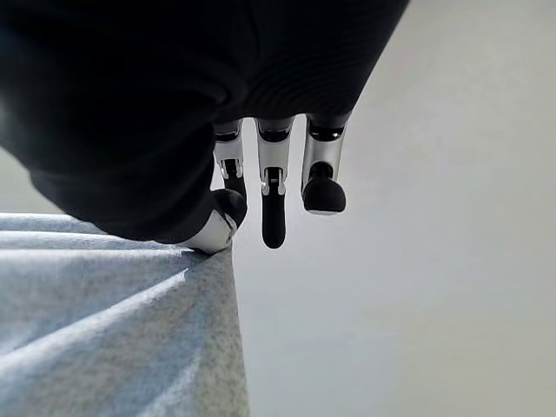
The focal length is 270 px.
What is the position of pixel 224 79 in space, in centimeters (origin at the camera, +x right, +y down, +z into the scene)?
(-0.9, -3.1, 6.1)

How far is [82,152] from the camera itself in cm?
4.6

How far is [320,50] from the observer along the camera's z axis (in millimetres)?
69

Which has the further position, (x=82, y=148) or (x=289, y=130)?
(x=289, y=130)

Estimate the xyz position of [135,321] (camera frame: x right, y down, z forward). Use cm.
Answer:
(-5.4, 4.2, 11.5)

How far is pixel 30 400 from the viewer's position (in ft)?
0.338

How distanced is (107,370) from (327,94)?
13.5 cm

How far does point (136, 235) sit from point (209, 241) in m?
0.036

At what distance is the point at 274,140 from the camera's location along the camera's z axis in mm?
146

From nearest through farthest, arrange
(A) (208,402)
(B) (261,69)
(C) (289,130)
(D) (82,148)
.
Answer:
(D) (82,148), (B) (261,69), (A) (208,402), (C) (289,130)

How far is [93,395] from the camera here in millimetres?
108

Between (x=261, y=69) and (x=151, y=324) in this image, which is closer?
(x=261, y=69)

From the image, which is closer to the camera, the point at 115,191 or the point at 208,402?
the point at 115,191

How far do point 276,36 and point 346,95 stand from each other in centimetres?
3.6

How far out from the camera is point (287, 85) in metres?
0.079

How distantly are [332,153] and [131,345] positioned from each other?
12.1 centimetres

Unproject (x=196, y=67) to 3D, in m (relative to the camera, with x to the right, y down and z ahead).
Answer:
(-0.013, -0.030, 0.053)

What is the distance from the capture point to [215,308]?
11.4cm

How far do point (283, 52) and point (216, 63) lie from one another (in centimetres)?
2.0

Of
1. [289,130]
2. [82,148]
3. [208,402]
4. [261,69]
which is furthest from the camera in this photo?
[289,130]

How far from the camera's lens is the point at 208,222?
3.91 inches

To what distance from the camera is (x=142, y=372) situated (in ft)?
0.368

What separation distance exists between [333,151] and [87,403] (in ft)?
0.484
